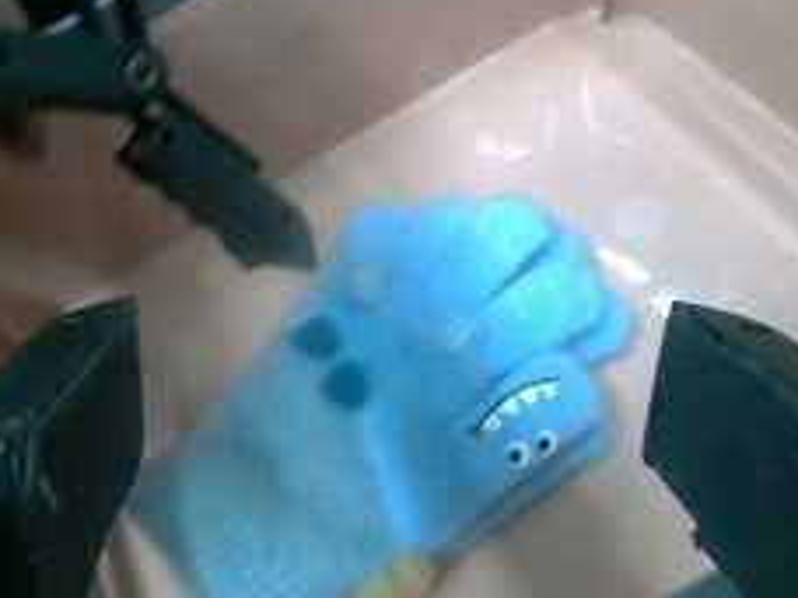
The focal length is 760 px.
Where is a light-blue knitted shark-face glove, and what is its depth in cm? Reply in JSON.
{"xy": [411, 414], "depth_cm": 18.7}
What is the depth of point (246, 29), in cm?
22.3
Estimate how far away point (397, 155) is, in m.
0.258
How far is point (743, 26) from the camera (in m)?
0.215
